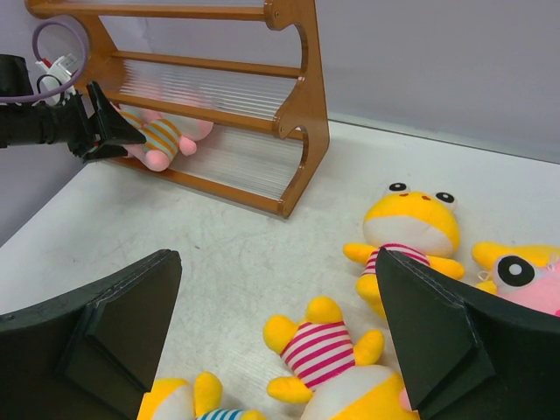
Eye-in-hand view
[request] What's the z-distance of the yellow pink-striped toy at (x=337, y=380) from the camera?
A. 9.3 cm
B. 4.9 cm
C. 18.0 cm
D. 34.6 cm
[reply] D
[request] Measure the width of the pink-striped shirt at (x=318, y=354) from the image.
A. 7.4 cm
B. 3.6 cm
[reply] A
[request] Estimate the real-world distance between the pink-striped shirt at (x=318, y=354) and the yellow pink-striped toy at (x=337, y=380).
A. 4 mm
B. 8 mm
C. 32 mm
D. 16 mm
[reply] C
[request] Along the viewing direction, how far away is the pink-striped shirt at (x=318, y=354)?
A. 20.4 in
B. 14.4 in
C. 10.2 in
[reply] B
